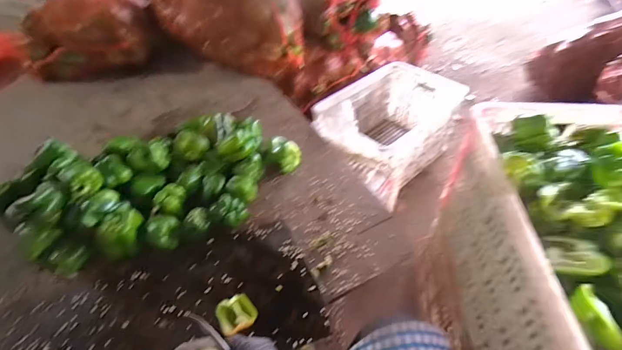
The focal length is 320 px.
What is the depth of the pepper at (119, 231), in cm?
67.7
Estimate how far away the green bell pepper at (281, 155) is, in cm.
83.5
